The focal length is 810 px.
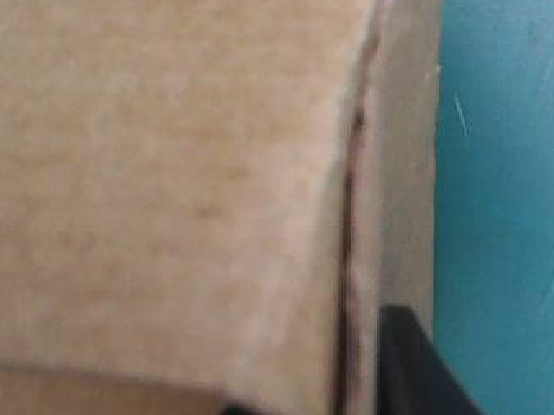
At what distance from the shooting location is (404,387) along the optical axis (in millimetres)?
94

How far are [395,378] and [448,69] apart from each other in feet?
0.55

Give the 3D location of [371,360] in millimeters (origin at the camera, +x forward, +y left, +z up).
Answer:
(102, -12, -19)

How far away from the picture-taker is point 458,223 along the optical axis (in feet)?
0.83

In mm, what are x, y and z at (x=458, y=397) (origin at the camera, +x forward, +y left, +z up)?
(93, -21, -22)

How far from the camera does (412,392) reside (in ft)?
0.30

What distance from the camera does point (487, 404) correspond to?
25.8 centimetres

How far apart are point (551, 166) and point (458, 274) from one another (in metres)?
0.04

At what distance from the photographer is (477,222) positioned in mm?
252

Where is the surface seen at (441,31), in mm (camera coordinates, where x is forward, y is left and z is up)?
(247, -51, 55)

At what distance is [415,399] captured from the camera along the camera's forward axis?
0.09 m

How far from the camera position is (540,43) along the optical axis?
0.786 ft

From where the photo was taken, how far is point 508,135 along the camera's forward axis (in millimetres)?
245

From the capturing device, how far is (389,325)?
0.11 m
